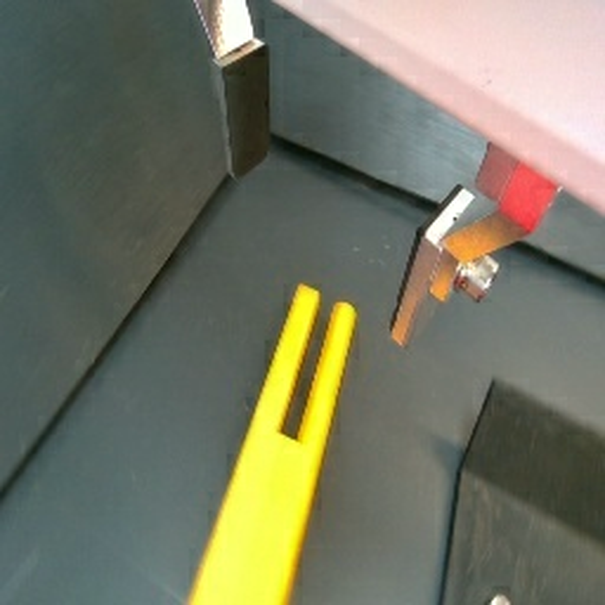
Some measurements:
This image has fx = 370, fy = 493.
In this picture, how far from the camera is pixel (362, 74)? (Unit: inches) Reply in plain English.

Pixel (362, 74) appears at a camera distance of 11.6 inches.

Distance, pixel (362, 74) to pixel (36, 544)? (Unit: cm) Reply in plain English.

In the real scene, pixel (362, 74) and pixel (36, 544) are separated by 31.2 centimetres, point to point.

